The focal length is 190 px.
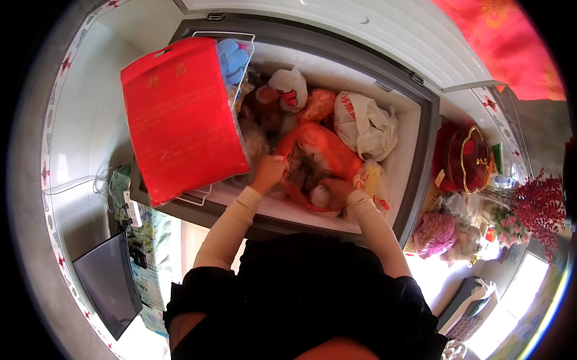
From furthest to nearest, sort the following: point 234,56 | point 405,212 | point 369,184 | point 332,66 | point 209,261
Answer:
point 369,184 → point 405,212 → point 332,66 → point 234,56 → point 209,261

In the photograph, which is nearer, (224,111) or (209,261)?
(209,261)

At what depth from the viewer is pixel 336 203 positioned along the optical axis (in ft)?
1.664

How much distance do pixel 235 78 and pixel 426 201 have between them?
84.1 cm

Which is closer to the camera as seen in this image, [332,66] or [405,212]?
[332,66]

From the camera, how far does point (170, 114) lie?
32.3 centimetres

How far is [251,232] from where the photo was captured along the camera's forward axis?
16.74 inches

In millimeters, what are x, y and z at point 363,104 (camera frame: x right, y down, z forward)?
(194, -232, 479)

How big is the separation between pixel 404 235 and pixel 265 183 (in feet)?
1.393

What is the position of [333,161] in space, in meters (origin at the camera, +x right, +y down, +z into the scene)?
(0.107, -0.067, 0.529)

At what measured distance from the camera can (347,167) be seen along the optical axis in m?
0.540

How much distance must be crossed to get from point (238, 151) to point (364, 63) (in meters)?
0.392

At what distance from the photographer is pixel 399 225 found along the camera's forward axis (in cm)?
46.8

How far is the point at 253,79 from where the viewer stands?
1.680 feet

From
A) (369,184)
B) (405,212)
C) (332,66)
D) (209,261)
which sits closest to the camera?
(209,261)

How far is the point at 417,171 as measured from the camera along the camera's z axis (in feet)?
1.475

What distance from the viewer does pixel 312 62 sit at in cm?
42.1

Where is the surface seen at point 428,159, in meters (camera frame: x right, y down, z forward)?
(0.383, -0.072, 0.436)

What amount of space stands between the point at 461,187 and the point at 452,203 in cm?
9.3

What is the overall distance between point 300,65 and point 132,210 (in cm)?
101.9

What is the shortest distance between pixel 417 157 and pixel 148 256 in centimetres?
132.6

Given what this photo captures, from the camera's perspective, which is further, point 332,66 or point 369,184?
point 369,184

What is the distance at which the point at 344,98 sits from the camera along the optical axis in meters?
0.506
